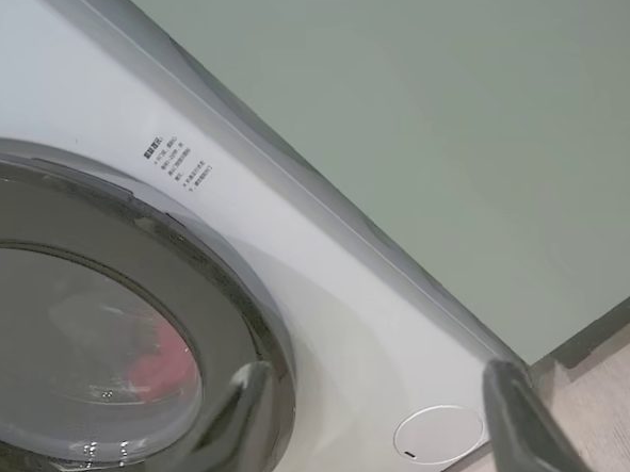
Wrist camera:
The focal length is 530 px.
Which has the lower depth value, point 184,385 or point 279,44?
Point 279,44

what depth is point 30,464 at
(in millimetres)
644 mm

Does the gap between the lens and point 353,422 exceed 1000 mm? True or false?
False

